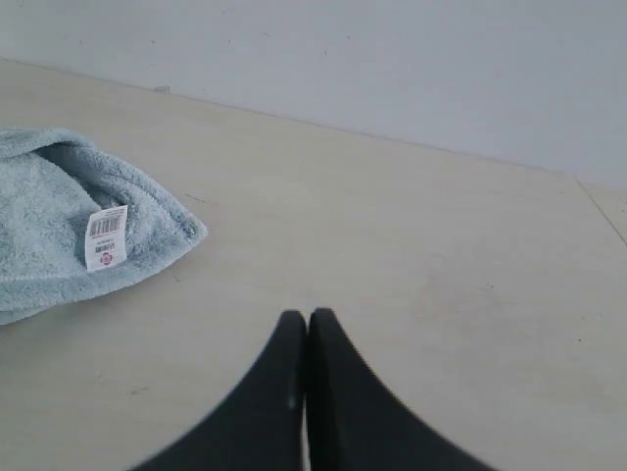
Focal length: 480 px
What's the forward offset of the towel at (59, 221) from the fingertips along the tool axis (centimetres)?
27.2 centimetres.
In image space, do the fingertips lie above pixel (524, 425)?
Yes.
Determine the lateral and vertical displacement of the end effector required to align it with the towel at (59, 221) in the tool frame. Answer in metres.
0.203 metres to the left, then 0.073 metres down.
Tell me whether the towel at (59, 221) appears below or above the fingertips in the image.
Above.
